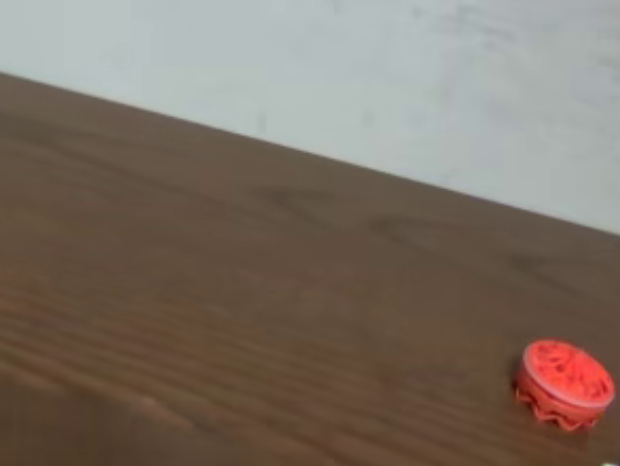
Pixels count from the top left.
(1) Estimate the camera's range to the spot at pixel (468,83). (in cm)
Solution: approximately 57.4 cm
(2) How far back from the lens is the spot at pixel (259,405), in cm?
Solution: approximately 34.2 cm
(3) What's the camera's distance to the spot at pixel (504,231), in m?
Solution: approximately 0.579 m
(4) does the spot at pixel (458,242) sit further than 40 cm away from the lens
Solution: yep
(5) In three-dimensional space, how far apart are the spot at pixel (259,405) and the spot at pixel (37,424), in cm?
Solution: approximately 10.6 cm
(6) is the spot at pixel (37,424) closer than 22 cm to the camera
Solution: nope
